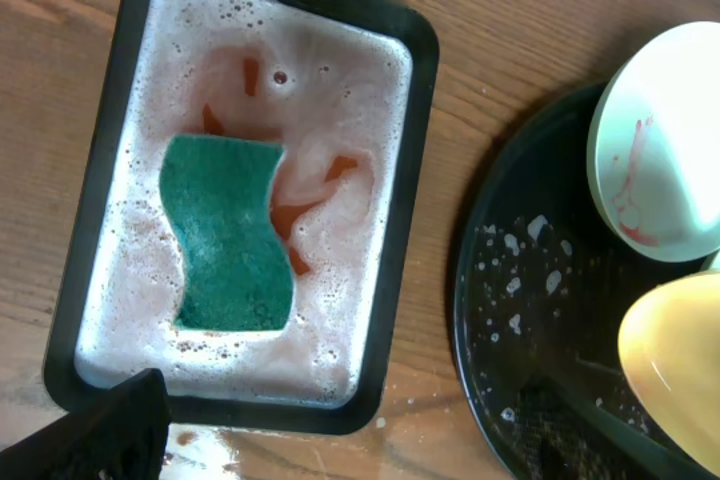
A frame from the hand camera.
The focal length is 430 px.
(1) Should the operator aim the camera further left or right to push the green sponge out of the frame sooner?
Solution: Right
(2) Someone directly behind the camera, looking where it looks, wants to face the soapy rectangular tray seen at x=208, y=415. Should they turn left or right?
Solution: Left
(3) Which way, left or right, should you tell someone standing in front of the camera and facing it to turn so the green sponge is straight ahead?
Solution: Right
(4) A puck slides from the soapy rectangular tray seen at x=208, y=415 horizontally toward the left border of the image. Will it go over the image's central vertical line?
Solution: No
